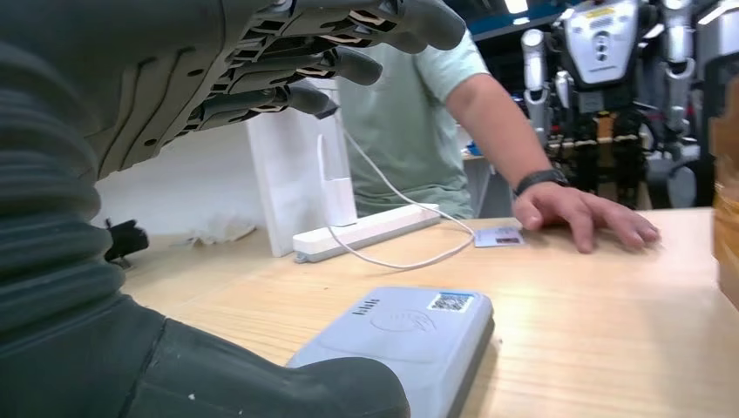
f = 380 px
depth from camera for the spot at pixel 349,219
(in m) Around 0.531 metres.
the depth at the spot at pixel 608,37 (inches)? Approximately 70.5 inches.
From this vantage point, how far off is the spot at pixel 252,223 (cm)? That's 72.9 centimetres.
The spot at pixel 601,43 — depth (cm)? Estimated at 180.5 centimetres.
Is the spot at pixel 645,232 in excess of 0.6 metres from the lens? no
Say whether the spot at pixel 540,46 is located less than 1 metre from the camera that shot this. no
